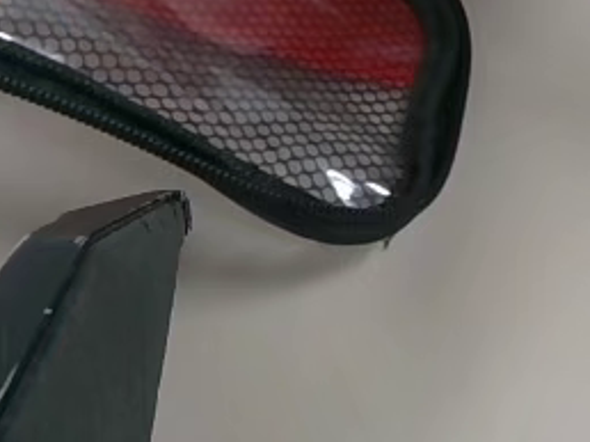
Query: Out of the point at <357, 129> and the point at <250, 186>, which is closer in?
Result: the point at <250, 186>
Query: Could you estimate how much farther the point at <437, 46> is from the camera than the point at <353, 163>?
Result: around 3.1 centimeters
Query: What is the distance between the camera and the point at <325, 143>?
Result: around 20.3 centimeters
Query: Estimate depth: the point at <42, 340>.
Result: around 6.9 centimeters
